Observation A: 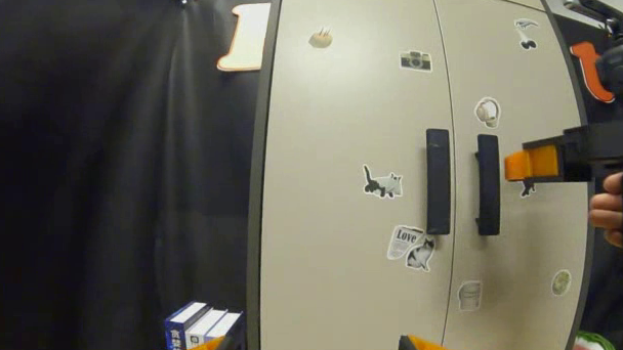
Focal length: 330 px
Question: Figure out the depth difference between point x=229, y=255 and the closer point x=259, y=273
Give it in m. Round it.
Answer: ~0.50 m

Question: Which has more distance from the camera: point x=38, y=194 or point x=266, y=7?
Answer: point x=266, y=7

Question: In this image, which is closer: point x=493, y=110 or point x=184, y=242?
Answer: point x=493, y=110

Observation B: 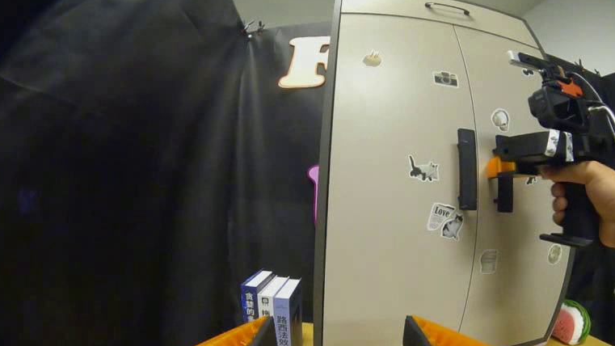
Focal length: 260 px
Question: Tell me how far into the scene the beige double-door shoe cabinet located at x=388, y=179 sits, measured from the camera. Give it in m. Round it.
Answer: ~0.37 m

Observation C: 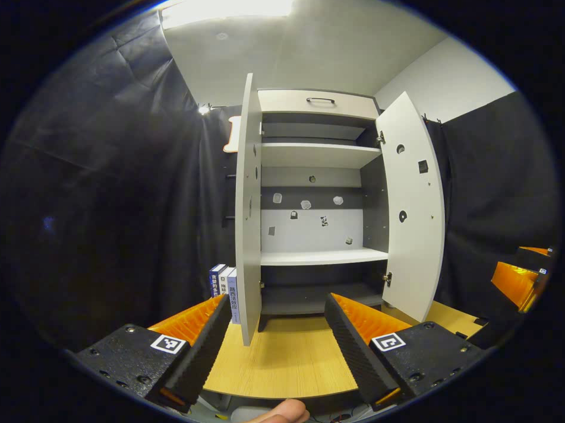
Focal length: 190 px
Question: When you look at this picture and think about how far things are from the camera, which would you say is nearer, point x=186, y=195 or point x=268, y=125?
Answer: point x=268, y=125

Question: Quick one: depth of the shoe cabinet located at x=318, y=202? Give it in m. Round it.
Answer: ~0.85 m

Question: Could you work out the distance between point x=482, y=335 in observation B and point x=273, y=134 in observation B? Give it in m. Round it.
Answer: ~0.92 m

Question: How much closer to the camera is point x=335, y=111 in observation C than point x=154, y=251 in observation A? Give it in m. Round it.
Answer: 0.25 m

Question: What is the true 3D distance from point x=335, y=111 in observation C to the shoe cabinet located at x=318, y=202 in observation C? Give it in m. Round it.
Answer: ~0.46 m

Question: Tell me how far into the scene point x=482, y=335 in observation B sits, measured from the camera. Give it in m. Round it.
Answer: ~0.29 m

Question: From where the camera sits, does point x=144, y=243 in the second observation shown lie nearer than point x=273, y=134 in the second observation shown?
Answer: yes

